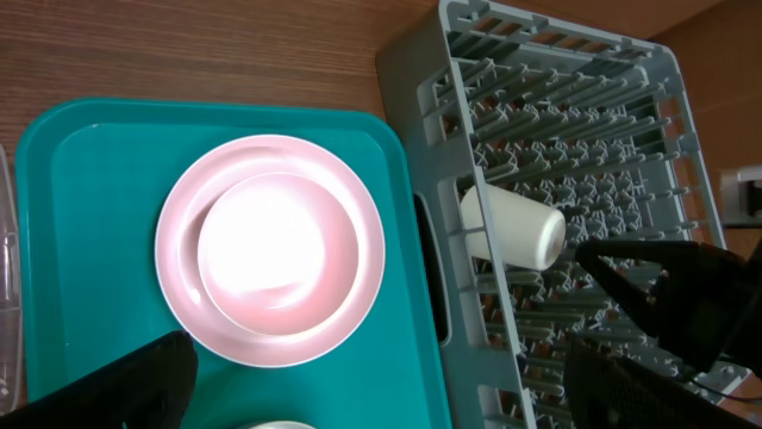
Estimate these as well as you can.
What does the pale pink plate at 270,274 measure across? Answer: Probably around 18.3 centimetres.
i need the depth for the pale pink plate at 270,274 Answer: It's 31.7 centimetres away.
